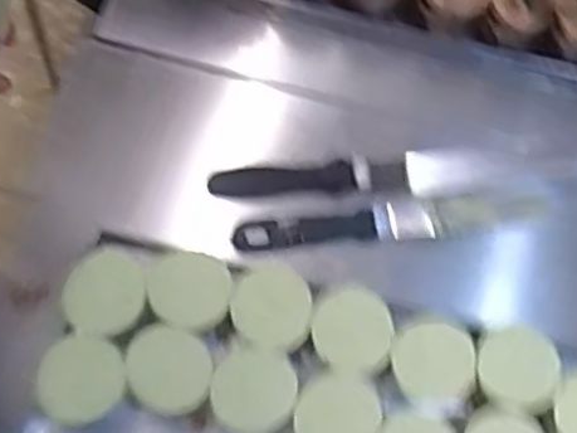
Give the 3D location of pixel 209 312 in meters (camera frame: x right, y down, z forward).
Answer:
(-0.055, 0.066, 0.561)

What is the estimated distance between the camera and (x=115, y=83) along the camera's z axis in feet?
2.23

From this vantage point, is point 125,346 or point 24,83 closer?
point 125,346

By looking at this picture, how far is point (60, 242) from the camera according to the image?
0.64 metres

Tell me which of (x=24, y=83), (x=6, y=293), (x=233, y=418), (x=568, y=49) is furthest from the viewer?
(x=24, y=83)

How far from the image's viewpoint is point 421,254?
64.7 centimetres

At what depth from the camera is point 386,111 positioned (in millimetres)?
688

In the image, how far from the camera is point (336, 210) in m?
0.66

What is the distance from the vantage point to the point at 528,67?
69.8 cm

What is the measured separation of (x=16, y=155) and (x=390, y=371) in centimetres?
107.2

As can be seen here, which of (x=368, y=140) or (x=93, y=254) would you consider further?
(x=368, y=140)

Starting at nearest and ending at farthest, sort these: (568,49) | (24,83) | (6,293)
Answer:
(6,293), (568,49), (24,83)

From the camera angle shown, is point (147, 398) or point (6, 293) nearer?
point (147, 398)

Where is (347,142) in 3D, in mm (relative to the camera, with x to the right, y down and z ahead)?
(48, -60, 664)

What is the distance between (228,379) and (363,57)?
1.055 ft

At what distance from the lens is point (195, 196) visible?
659 millimetres

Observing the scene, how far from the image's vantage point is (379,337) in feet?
1.82

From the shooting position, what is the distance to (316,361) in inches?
21.89

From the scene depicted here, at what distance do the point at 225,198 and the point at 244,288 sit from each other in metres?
0.11

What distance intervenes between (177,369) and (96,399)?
0.06 metres

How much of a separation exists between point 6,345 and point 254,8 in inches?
13.69

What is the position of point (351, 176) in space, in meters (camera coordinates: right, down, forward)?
(0.051, -0.032, 0.654)

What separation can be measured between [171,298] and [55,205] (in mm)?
148
